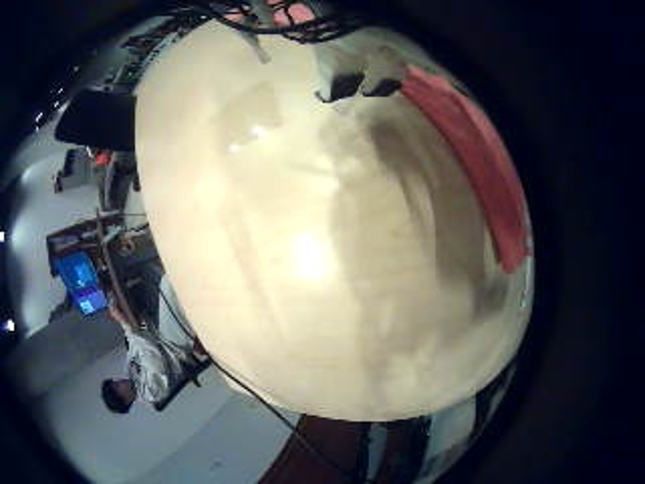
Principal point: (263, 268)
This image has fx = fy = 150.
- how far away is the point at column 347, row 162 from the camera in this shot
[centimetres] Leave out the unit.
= 6.2
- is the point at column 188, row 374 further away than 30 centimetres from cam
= Yep.
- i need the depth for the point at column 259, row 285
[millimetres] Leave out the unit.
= 124
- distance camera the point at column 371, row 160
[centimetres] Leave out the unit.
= 5.5
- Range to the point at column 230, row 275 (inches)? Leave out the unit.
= 5.4
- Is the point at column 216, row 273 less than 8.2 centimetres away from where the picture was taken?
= Nope.
